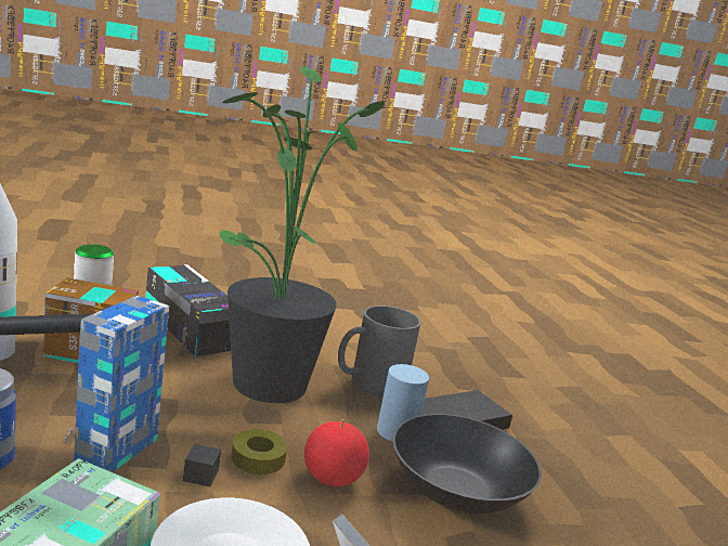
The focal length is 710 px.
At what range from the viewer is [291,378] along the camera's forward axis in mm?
944

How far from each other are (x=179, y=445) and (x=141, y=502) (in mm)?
195

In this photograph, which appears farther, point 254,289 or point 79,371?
point 254,289

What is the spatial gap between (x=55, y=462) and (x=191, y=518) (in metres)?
0.180

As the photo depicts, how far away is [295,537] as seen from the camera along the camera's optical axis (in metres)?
0.686

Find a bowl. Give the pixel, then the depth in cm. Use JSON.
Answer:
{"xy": [465, 463], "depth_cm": 88.5}

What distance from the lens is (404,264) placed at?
166.0 cm

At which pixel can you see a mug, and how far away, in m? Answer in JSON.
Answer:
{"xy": [380, 347], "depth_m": 1.000}

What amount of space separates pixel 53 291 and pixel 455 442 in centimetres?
56.4

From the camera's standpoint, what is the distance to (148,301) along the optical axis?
77.3 centimetres

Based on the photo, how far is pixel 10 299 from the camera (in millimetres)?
919

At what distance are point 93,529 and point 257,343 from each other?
35.9 cm

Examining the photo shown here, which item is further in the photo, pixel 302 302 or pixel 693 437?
pixel 693 437

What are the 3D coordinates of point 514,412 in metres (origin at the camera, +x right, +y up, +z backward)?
(0.221, -0.205, -1.054)

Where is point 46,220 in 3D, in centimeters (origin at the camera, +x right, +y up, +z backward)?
(-68.8, 11.4, -151.5)

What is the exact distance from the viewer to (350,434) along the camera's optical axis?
788 millimetres

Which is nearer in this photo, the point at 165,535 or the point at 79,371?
the point at 165,535

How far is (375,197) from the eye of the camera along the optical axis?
2.309 metres

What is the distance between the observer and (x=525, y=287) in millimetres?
1655
